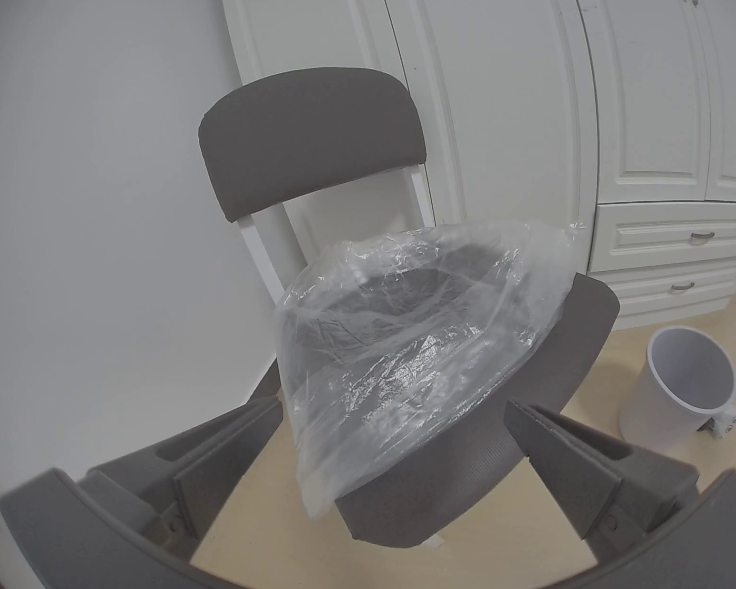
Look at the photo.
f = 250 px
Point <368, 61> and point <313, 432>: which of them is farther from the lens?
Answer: point <368, 61>
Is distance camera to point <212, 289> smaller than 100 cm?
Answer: yes
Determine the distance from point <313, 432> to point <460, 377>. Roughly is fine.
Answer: about 11 cm
